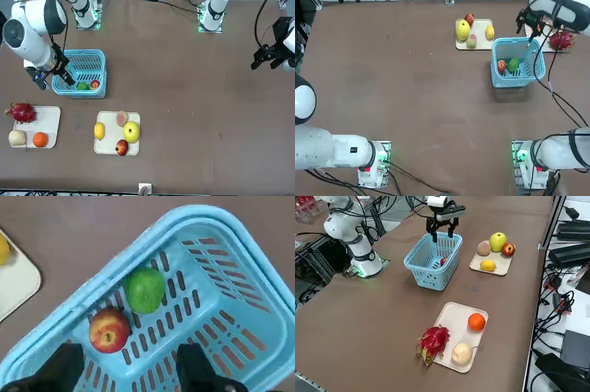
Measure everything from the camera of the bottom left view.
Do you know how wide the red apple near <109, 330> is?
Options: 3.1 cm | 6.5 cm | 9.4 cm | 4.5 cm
6.5 cm
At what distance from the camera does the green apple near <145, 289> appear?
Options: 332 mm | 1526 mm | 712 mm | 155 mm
332 mm
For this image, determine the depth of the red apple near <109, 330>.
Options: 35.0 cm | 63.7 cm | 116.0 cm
35.0 cm
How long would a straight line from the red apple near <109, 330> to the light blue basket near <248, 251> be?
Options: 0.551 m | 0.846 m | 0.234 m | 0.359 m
0.234 m
